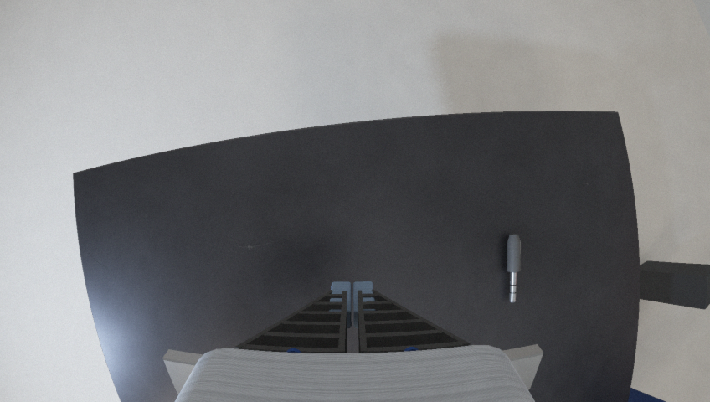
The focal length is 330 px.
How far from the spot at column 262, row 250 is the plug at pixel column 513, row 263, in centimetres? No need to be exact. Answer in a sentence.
Measured in 3D, the distance from the plug at pixel column 513, row 263 to the spot at column 262, row 250 is 22cm.

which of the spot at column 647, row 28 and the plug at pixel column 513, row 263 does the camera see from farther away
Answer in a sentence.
Of the spot at column 647, row 28 and the plug at pixel column 513, row 263, the one farther from the camera is the spot at column 647, row 28.

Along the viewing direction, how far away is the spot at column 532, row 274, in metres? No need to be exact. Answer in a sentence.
From where the picture was taken, the spot at column 532, row 274 is about 0.29m away.

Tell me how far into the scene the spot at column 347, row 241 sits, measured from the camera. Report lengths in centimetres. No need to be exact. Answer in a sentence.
Along the camera's viewing axis, the spot at column 347, row 241 is 26cm out.

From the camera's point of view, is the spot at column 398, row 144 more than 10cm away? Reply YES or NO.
YES

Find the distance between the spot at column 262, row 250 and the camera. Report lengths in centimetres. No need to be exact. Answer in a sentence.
The spot at column 262, row 250 lies at roughly 24cm from the camera.

